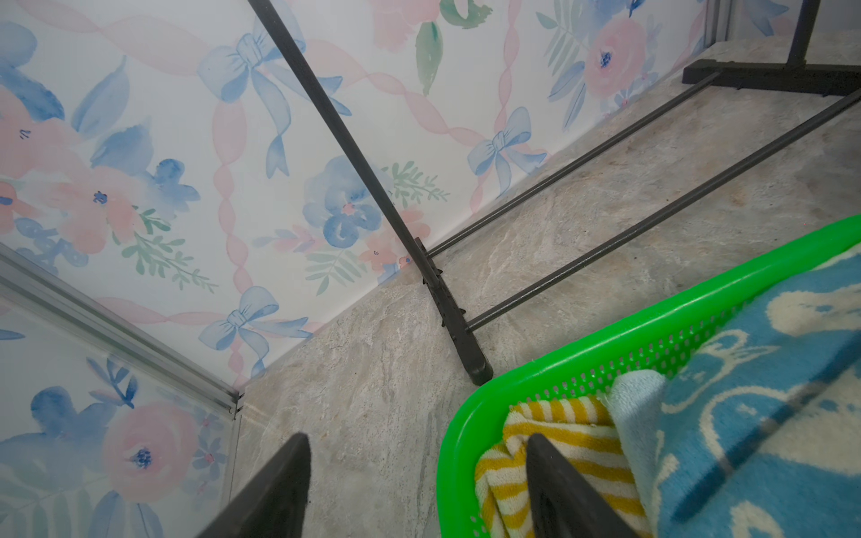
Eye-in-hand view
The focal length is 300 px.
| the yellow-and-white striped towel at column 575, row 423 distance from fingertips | 17.4 centimeters |
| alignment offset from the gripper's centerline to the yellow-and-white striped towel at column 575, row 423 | Right by 11.0 centimeters; down by 10.2 centimeters |
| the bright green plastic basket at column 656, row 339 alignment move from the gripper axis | Right by 16.4 centimeters; down by 4.7 centimeters |
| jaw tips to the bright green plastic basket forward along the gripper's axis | 10.8 centimeters |
